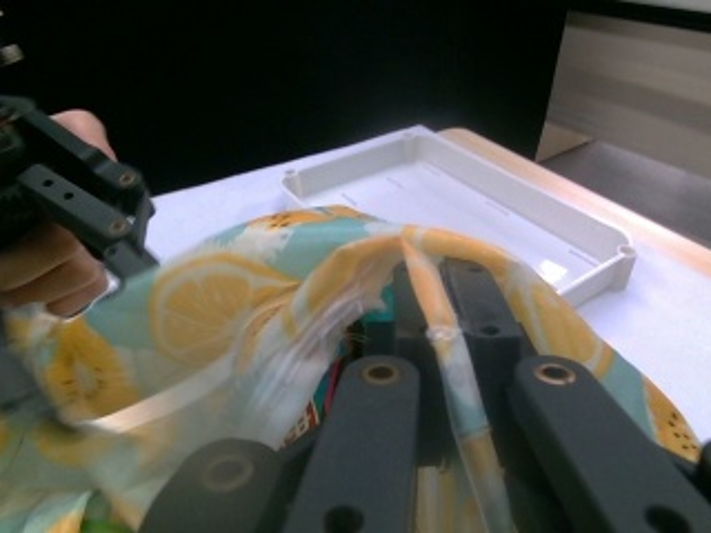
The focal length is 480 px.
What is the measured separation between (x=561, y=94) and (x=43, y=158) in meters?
1.727

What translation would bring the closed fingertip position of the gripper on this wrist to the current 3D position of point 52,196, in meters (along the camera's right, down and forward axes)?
(-0.124, -0.031, 0.067)

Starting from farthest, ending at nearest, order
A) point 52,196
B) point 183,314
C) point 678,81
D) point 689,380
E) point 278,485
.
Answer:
point 678,81 → point 689,380 → point 52,196 → point 183,314 → point 278,485

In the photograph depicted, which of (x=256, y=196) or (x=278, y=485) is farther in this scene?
(x=256, y=196)

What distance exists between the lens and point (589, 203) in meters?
0.534

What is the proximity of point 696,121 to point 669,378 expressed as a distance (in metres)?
1.294

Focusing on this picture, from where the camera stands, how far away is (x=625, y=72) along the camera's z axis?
4.539ft

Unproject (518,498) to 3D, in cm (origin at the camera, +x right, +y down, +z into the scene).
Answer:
(2.3, 3.3, 6.7)

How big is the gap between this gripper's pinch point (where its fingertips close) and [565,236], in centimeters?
38.6

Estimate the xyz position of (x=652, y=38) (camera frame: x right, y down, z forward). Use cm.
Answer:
(83.5, -64.2, 128.4)

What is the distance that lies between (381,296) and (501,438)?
0.136ft

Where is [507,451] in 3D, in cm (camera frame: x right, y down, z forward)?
(2.3, 2.8, 7.1)

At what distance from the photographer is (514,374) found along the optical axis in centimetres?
6.9

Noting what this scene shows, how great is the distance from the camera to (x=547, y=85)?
1.301 meters

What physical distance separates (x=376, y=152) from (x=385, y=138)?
54mm

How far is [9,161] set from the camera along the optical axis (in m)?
0.187

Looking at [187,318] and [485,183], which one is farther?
[485,183]

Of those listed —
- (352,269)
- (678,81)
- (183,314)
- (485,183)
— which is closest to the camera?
(352,269)

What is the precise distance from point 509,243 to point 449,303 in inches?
15.72

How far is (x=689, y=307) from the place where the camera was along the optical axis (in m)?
0.371

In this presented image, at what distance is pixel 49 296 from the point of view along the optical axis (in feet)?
0.743

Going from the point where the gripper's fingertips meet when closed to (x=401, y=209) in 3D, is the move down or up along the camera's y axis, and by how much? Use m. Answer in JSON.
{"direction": "up", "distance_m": 0.069}

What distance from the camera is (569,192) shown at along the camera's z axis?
0.551 meters

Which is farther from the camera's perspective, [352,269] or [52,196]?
[52,196]

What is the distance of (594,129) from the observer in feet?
5.082

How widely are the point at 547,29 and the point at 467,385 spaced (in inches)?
54.36

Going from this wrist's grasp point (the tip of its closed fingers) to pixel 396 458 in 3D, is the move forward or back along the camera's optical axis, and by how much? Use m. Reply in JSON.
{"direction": "back", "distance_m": 0.057}
